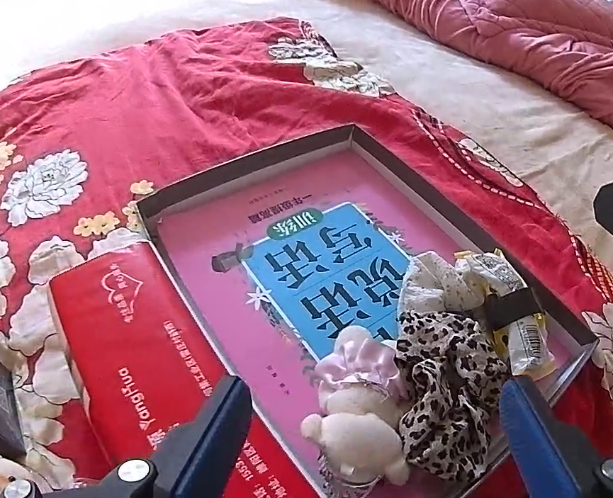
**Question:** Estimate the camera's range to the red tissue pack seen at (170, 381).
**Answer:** Around 185 millimeters.

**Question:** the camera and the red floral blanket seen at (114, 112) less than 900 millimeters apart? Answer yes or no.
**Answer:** Yes.

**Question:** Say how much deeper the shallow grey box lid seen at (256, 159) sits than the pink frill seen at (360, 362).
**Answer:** Around 130 millimeters.

